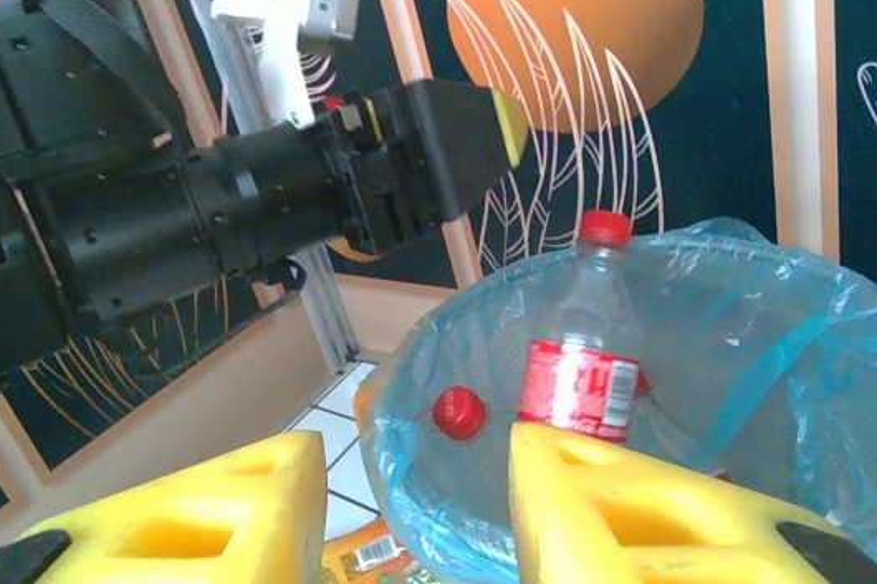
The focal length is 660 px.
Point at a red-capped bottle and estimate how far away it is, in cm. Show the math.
Pixel: (583, 366)
Endpoints: (548, 314), (640, 332)
Span in pixels = sqrt((640 - 548)^2 + (332 - 314)^2) = 94 px
Real span ≈ 5.2 cm
Depth = focal length * real span / span in pixels = 660 * 5.2 / 94 = 36.5 cm
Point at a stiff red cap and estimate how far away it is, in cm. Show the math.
Pixel: (460, 412)
Endpoints: (442, 394), (479, 432)
Span in pixels = sqrt((479 - 442)^2 + (432 - 394)^2) = 53 px
Real span ≈ 3.1 cm
Depth = focal length * real span / span in pixels = 660 * 3.1 / 53 = 38.6 cm
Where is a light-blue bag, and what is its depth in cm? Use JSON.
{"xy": [781, 358], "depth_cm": 35.8}
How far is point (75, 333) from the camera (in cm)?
23.6
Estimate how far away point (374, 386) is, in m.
0.360
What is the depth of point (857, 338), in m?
0.305
